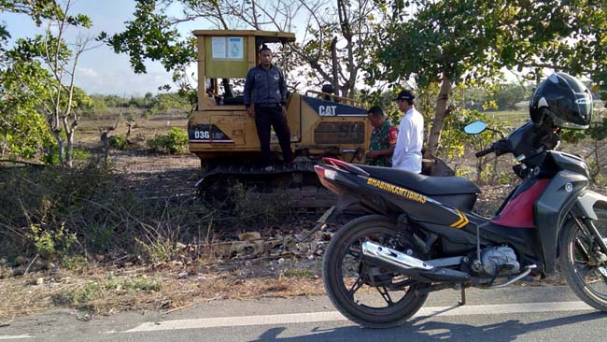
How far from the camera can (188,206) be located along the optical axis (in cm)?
756

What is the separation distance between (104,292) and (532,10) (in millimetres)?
7556

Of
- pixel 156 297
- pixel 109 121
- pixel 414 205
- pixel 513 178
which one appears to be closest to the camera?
pixel 414 205

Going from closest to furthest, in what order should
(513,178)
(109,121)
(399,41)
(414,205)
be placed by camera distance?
(414,205) → (399,41) → (513,178) → (109,121)

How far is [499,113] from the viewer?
15.1 meters

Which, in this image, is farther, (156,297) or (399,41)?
(399,41)

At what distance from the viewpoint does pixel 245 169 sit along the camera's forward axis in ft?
27.5

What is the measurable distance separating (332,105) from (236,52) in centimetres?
176

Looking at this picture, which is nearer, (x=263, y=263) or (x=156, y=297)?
(x=156, y=297)

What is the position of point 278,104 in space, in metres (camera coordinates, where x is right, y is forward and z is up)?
(-0.37, 7.80, 1.01)

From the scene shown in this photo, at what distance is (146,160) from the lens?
16.0 metres

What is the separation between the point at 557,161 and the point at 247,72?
498 cm

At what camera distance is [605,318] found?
394cm

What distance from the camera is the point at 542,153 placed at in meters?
4.02

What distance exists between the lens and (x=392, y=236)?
152 inches

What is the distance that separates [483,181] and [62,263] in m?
8.19

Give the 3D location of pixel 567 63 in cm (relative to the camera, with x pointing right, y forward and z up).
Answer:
(431, 845, 176)

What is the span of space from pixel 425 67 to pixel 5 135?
337 inches

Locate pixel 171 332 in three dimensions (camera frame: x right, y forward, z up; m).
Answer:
(-0.98, 3.83, -1.19)

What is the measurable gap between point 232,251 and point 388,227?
8.54 feet

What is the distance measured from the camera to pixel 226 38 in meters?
8.12

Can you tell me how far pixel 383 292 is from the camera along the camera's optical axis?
12.8 ft

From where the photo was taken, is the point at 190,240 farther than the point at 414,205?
Yes
